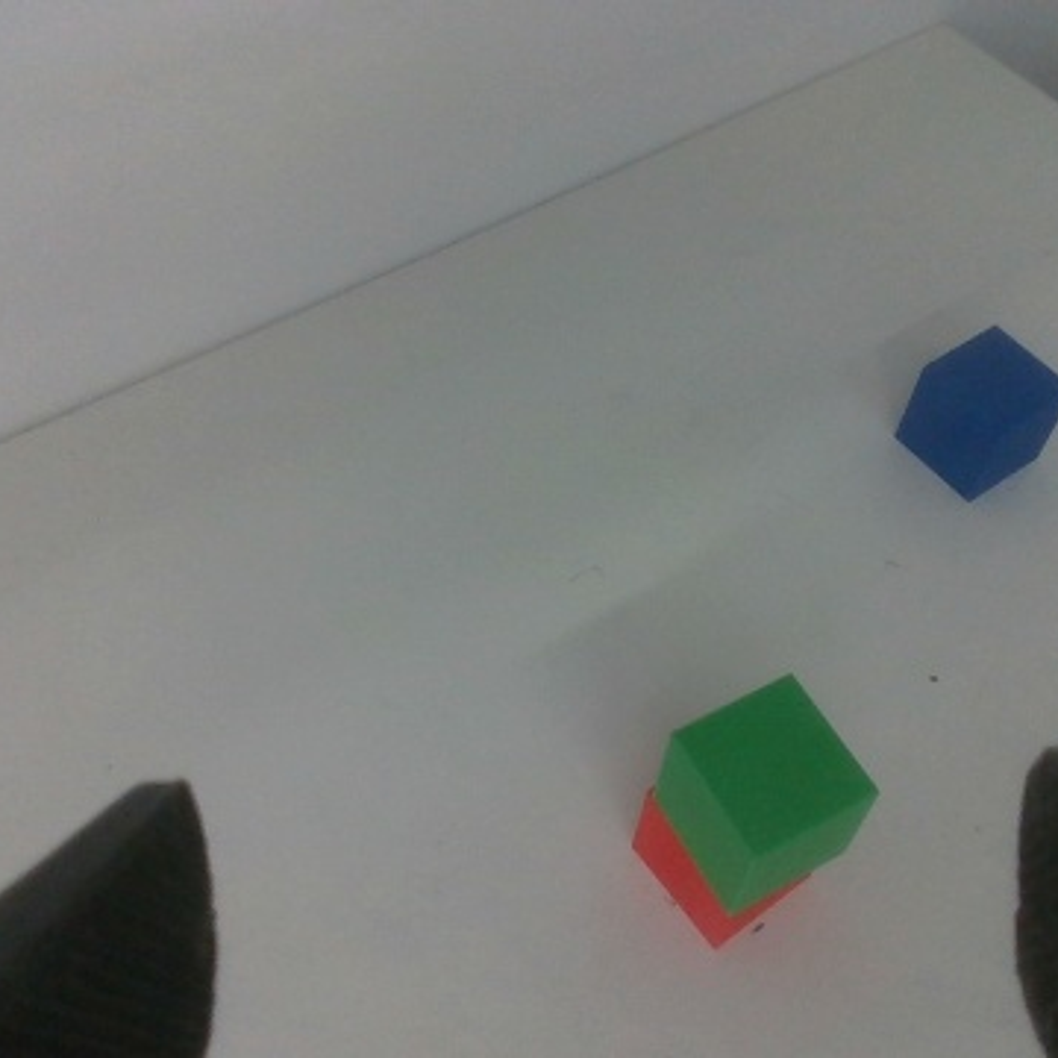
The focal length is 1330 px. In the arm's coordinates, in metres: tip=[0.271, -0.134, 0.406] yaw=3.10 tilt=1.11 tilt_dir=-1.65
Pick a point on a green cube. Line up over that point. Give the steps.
Green cube: pixel (765, 789)
Going straight down, the gripper lands: below the picture
Gap right in the picture ~ 0.067 m
Gap up in the picture ~ 0.161 m
Picture right, in the arm's axes = (cos(yaw), sin(yaw)) = (cos(3.10), sin(3.10)) = (-0.999, 0.042)
Picture up, in the arm's axes = (-sin(yaw), cos(yaw)) = (-0.042, -0.999)
Move = gap right * picture right + gap up * picture up = 0.067 * (-0.999, 0.042) + 0.161 * (-0.042, -0.999) = (-0.074, -0.158) m
New position = tip + move = (0.271, -0.134) + (-0.074, -0.158) = (0.197, -0.292) m
Distance to move = sqrt((-0.074)**2 + (-0.158)**2) = 0.174 m
Lined up to begin with (within 0.02 m)? 0.174 >= 0.02, so no
